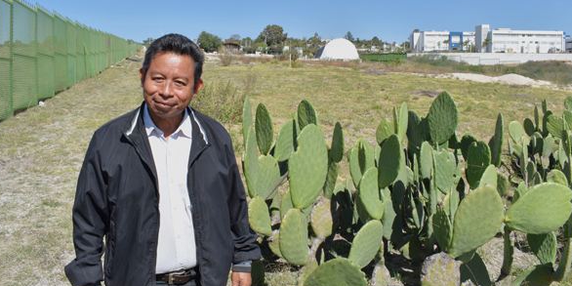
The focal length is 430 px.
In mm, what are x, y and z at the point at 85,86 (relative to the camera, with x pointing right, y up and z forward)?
(-6285, 1773, 13511)

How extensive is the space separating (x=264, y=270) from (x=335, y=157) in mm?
944

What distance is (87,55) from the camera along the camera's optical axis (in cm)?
1580

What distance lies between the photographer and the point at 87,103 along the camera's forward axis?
9868 mm

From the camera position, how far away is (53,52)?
10770 mm

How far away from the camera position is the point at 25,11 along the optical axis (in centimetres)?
912

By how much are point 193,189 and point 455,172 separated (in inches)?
106

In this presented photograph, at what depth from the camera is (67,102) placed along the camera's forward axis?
9965mm

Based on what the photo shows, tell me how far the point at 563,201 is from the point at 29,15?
10480 millimetres

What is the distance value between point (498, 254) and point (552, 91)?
1661 centimetres

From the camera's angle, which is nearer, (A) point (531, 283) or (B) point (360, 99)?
(A) point (531, 283)

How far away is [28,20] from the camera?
30.2ft

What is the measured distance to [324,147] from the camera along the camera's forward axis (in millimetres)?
2727

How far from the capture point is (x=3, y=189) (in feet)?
13.9

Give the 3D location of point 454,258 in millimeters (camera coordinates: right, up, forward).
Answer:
(902, -617, 2336)

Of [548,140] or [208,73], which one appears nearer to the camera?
[548,140]

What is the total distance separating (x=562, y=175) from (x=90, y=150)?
2.78 meters

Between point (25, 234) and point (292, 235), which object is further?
point (25, 234)

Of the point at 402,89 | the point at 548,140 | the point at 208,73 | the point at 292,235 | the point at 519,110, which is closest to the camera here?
the point at 292,235

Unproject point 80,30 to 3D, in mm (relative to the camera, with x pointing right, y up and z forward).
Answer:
(-7123, 3890, 14937)

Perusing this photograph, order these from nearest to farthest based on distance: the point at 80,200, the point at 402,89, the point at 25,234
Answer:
the point at 80,200 → the point at 25,234 → the point at 402,89

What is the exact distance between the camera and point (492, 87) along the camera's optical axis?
17078 mm

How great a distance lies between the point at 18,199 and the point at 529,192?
4.16 metres
